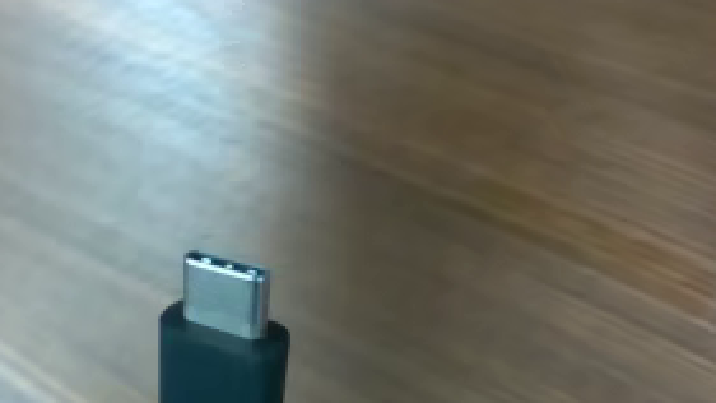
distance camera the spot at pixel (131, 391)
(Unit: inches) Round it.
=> 13 inches or so.
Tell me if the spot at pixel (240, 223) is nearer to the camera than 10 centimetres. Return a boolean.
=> false
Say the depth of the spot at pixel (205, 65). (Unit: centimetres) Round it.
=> Close to 34 centimetres.
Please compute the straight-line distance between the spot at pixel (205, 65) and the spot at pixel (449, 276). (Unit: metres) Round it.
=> I'd say 0.13 metres.
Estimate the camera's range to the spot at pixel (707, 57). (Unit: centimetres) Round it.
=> About 30 centimetres.
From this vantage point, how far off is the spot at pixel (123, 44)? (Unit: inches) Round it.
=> Maybe 14 inches.
